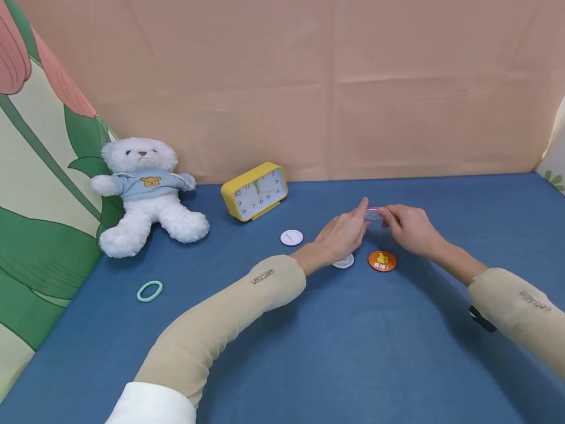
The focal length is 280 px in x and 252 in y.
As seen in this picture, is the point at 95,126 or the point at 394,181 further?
the point at 394,181

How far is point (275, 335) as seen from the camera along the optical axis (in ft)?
1.434

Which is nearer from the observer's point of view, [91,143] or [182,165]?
[91,143]

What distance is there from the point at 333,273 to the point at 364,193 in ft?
0.958

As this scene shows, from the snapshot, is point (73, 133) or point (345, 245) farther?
point (73, 133)

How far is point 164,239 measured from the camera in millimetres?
622

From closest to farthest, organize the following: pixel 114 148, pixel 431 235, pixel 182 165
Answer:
pixel 431 235 < pixel 114 148 < pixel 182 165

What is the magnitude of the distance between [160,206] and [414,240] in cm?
51.7

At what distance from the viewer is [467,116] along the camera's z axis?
577 mm

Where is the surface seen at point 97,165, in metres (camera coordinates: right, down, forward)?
(-0.407, -0.114, 0.623)

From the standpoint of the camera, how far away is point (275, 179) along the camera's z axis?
0.659 meters

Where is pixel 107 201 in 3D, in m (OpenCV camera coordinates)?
(-0.389, -0.026, 0.628)

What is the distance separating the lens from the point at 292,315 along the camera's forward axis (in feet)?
1.501

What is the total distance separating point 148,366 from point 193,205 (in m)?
0.497

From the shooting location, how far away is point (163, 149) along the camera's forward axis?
25.69 inches

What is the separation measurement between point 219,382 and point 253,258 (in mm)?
231

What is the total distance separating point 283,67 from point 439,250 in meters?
0.445

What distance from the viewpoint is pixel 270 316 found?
1.504 feet

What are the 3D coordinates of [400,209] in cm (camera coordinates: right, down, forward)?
(20.7, -0.6, 48.4)

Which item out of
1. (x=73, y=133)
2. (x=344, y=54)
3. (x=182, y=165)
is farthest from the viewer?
(x=182, y=165)

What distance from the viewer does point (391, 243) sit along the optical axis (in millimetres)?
545

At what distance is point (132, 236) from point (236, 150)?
31.1 centimetres

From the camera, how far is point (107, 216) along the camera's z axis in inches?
23.94
